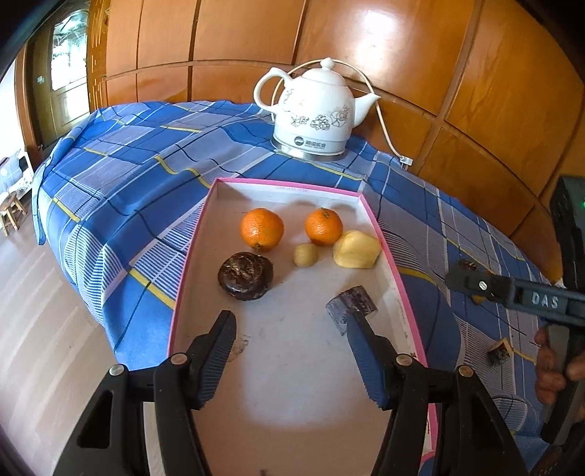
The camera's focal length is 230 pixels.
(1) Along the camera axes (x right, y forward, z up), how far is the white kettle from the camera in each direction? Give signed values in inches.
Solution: (1.8, 12.6, 9.5)
